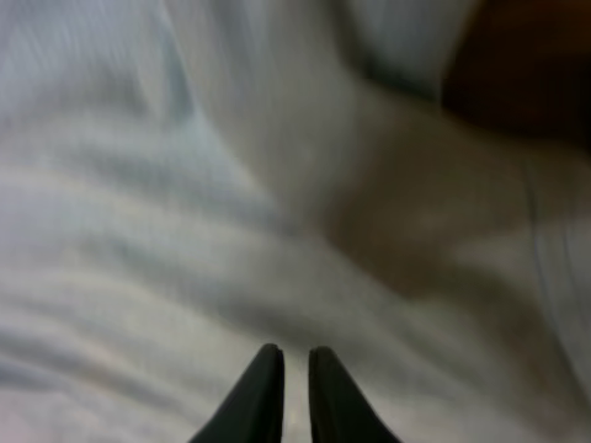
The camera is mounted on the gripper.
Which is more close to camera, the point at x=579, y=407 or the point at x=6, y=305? point at x=579, y=407
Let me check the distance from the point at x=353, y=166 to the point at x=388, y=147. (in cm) 1.0
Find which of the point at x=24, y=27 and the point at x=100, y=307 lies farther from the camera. point at x=100, y=307
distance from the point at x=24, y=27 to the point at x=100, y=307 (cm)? 10.3
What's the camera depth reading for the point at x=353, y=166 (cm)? 10.2
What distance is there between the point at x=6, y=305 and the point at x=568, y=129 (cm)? 22.0
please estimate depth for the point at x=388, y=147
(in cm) 9.7
